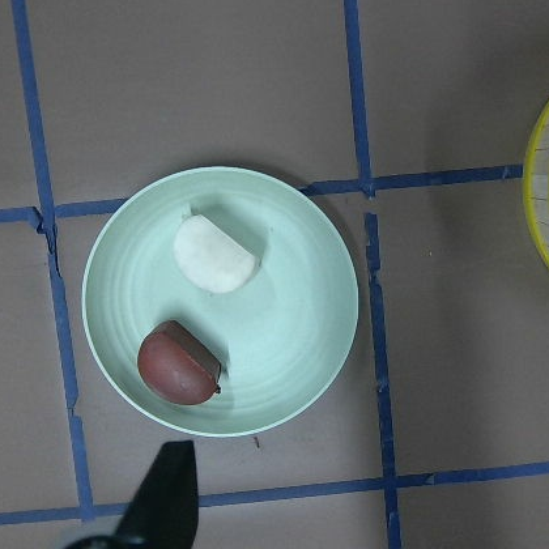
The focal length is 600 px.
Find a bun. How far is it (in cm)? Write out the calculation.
Pixel: (179, 364)
Opposite edges: (147, 336), (209, 399)
Size in pixels = √((209 − 147)² + (399 − 336)²) = 88 px
Actual size ≈ 6.5 cm
Distance from the camera = focal length × actual size / size in pixels = 600 × 6.5 / 88 = 44.3 cm
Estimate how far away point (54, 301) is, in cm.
46.3
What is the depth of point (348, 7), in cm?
44.6
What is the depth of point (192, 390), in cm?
43.8
